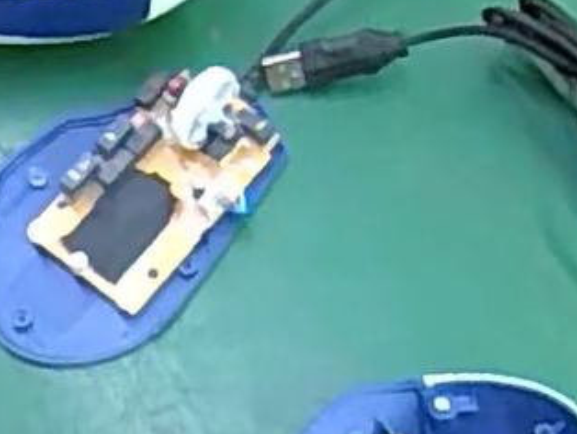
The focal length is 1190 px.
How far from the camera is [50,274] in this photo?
1.210 ft

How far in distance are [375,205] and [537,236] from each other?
53 mm

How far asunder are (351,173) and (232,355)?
7.5 centimetres

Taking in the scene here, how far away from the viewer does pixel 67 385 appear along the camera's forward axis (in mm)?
359

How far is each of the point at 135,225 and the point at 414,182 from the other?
0.095 m

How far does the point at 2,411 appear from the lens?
35.6 cm

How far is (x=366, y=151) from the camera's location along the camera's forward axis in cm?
40.1

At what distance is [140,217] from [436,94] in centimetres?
11.0

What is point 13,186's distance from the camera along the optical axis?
0.380 m

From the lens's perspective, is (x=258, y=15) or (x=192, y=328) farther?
(x=258, y=15)

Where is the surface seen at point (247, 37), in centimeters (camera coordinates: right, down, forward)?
(-1.4, -6.0, 40.1)

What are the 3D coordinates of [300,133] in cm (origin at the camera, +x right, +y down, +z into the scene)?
(0.4, -2.8, 39.8)

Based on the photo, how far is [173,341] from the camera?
367 millimetres

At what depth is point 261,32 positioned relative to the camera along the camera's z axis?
0.401 meters

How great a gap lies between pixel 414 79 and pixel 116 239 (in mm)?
116

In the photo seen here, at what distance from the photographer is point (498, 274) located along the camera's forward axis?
1.285 ft

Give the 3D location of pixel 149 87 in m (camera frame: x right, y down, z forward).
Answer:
(-0.045, -0.042, 0.383)

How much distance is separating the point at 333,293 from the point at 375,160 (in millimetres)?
48

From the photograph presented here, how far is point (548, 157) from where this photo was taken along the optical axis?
401 millimetres
